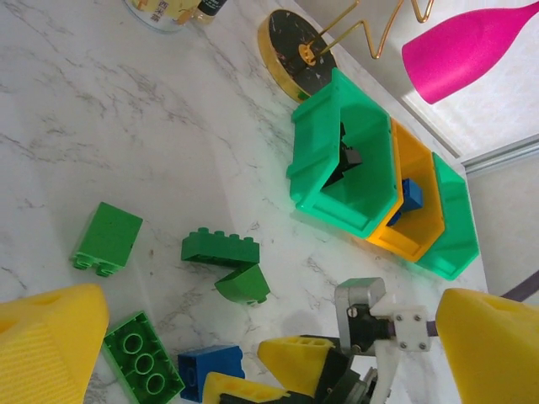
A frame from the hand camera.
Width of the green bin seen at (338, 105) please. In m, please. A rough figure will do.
~0.17 m

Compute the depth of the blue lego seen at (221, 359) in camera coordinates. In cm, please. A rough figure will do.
~25 cm

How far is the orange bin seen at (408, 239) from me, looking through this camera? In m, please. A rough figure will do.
~0.46 m

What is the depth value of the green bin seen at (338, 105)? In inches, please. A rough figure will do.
~15 in

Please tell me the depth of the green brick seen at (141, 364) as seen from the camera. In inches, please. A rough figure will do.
~9 in

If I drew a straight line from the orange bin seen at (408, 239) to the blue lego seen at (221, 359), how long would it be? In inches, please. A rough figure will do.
~13 in

